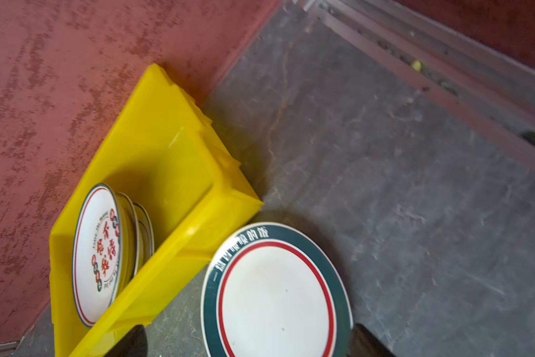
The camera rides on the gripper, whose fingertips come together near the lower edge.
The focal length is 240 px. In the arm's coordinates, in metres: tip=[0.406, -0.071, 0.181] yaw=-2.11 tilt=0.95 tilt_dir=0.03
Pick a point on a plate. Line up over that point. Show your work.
Plate: at (274, 305)
Where the gripper would land: (347, 310)
Offset right in the picture ≈ -0.080 m
Offset up in the picture ≈ -0.001 m
Picture right, in the arm's axes = (cos(yaw), sin(yaw)) = (cos(-2.11), sin(-2.11)) = (-0.513, -0.858)
Picture up, in the arm's axes = (-sin(yaw), cos(yaw)) = (0.858, -0.513)
Move = offset right × picture right + offset up × picture up = -0.080 × (-0.513, -0.858) + (-0.001) × (0.858, -0.513) = (0.040, 0.069) m
Target = tip + move = (0.406, -0.071) + (0.040, 0.069) = (0.446, -0.002) m
Length of the move = √(0.040² + 0.069²) = 0.080 m
Lined up already (within 0.02 m)? 0.080 ≥ 0.02, so no
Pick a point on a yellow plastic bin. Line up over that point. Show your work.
Yellow plastic bin: at (163, 159)
Where the gripper would land: (347, 310)
Offset right in the picture ≈ -0.287 m
Offset up in the picture ≈ 0.216 m
Picture right, in the arm's axes = (cos(yaw), sin(yaw)) = (cos(-2.11), sin(-2.11)) = (-0.513, -0.858)
Picture up, in the arm's axes = (-sin(yaw), cos(yaw)) = (0.858, -0.513)
Move = offset right × picture right + offset up × picture up = -0.287 × (-0.513, -0.858) + 0.216 × (0.858, -0.513) = (0.333, 0.135) m
Target = tip + move = (0.406, -0.071) + (0.333, 0.135) = (0.739, 0.064) m
Length of the move = √(0.333² + 0.135²) = 0.359 m
Lined up already (within 0.02 m)? 0.359 ≥ 0.02, so no
